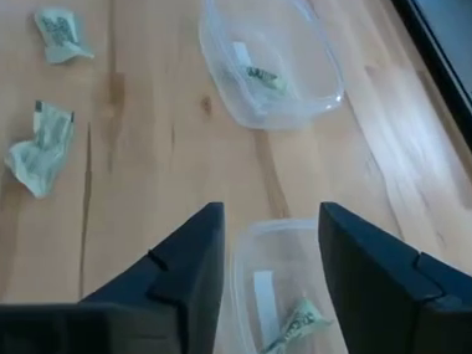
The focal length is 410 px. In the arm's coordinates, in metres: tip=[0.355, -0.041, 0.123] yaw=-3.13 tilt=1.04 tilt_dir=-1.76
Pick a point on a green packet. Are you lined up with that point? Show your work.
Green packet: at (59, 21)
Where the gripper would land if it went straight down: (181, 337)
Gap right in the image ≈ -0.115 m
Gap up in the image ≈ 0.207 m
Image right, in the arm's axes = (cos(yaw), sin(yaw)) = (cos(-3.13), sin(-3.13)) = (-1.000, -0.012)
Image up, in the arm's axes = (-sin(yaw), cos(yaw)) = (0.012, -1.000)
Move = gap right * image right + gap up * image up = -0.115 * (-1.000, -0.012) + 0.207 * (0.012, -1.000) = (0.117, -0.206) m
New position = tip + move = (0.355, -0.041) + (0.117, -0.206) = (0.472, -0.247) m
Distance to move = sqrt(0.117^2 + (-0.206)^2) = 0.237 m
Lined up (within 0.02 m)? 0.237 >= 0.02, so no
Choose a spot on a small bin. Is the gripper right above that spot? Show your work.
Small bin: at (265, 41)
Where the gripper would land if it went straight down: (181, 337)
Gap right in the image ≈ 0.053 m
Gap up in the image ≈ 0.259 m
Image right, in the arm's axes = (cos(yaw), sin(yaw)) = (cos(-3.13), sin(-3.13)) = (-1.000, -0.012)
Image up, in the arm's axes = (-sin(yaw), cos(yaw)) = (0.012, -1.000)
Move = gap right * image right + gap up * image up = 0.053 * (-1.000, -0.012) + 0.259 * (0.012, -1.000) = (-0.050, -0.260) m
New position = tip + move = (0.355, -0.041) + (-0.050, -0.260) = (0.305, -0.301) m
Distance to move = sqrt((-0.050)^2 + (-0.260)^2) = 0.265 m
Lined up (within 0.02 m)? 0.265 >= 0.02, so no
